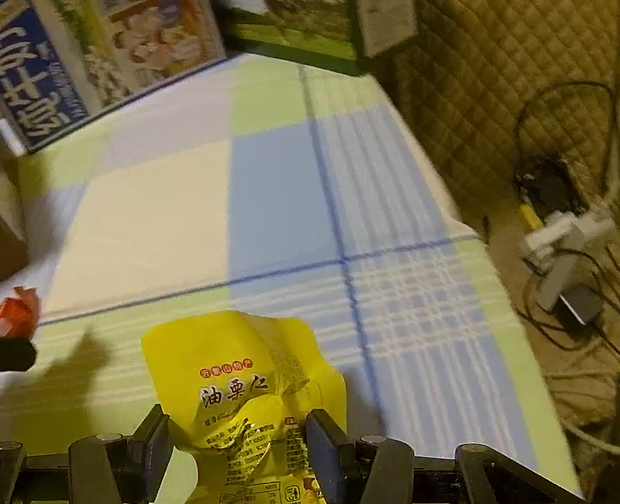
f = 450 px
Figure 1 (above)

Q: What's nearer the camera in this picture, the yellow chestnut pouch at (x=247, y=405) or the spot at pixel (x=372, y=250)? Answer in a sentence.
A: Of the yellow chestnut pouch at (x=247, y=405) and the spot at pixel (x=372, y=250), the lower depth value goes to the yellow chestnut pouch at (x=247, y=405).
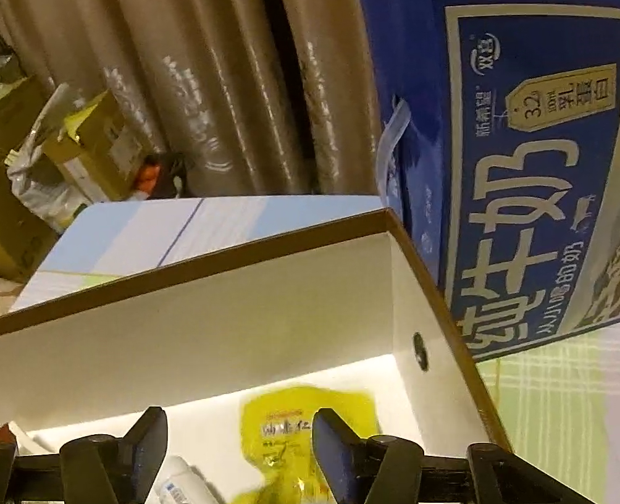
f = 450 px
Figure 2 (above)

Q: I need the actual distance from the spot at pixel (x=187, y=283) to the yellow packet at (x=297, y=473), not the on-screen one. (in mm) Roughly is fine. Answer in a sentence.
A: Measured in 3D, the distance from the spot at pixel (x=187, y=283) to the yellow packet at (x=297, y=473) is 113 millimetres.
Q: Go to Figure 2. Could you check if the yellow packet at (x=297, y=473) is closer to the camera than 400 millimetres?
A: Yes.
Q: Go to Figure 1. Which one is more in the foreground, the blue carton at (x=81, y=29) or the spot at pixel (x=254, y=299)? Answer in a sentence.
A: When the blue carton at (x=81, y=29) and the spot at pixel (x=254, y=299) are compared by distance to the camera, the closer is the spot at pixel (x=254, y=299).
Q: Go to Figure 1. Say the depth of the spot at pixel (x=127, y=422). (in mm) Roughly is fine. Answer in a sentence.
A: The spot at pixel (x=127, y=422) lies at roughly 235 millimetres from the camera.
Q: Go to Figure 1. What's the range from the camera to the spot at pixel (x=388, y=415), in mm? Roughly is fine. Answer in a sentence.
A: In camera coordinates, the spot at pixel (x=388, y=415) has a depth of 220 millimetres.
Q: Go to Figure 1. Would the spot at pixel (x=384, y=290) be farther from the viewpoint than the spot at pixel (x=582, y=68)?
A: No.
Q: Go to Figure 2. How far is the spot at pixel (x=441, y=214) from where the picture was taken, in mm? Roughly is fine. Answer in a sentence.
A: Along the camera's viewing axis, the spot at pixel (x=441, y=214) is 196 millimetres out.
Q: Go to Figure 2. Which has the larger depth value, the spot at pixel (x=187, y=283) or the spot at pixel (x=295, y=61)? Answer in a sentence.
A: Between the spot at pixel (x=187, y=283) and the spot at pixel (x=295, y=61), the more distant from the lens is the spot at pixel (x=295, y=61).
